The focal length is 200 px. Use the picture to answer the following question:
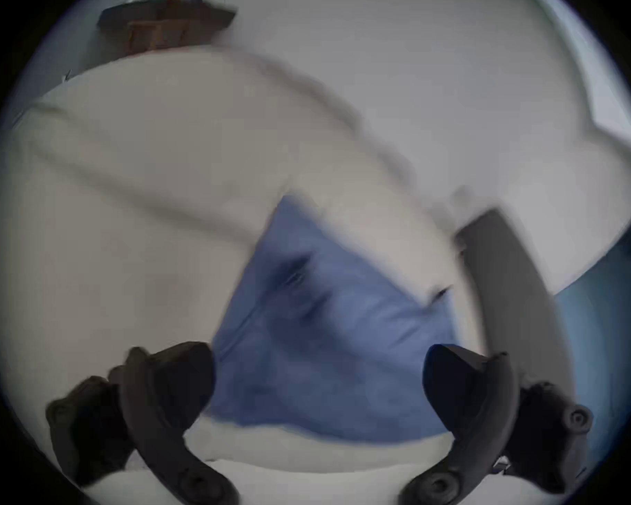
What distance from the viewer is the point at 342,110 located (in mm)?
960

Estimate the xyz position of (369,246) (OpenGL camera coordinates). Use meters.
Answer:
(0.121, 0.014, -0.433)

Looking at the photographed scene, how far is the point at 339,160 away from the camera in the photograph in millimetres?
567

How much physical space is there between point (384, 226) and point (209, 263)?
50.1 centimetres

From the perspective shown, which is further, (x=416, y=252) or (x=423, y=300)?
(x=416, y=252)

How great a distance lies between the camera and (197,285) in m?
0.165

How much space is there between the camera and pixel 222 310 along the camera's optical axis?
0.563ft

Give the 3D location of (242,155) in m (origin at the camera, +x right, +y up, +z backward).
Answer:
(-0.121, 0.159, -0.285)

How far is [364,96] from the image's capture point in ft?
2.853

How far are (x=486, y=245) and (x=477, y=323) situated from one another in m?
0.584

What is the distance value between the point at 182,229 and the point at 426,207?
1.488 m

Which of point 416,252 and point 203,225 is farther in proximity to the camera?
point 416,252

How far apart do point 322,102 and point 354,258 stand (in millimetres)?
1024

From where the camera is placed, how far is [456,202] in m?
1.168

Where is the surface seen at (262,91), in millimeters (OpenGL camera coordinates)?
(-171, 507, -471)

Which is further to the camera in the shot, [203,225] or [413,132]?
[413,132]

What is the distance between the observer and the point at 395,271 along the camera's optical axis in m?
0.472

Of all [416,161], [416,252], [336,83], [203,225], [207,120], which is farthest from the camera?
[416,161]

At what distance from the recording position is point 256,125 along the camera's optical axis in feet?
1.167

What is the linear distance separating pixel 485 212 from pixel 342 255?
1550mm

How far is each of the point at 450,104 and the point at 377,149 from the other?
0.568 metres

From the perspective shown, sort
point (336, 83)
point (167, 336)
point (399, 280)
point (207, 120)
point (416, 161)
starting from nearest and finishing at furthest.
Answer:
point (167, 336) < point (207, 120) < point (399, 280) < point (336, 83) < point (416, 161)

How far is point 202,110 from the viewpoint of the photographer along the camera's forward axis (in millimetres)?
264
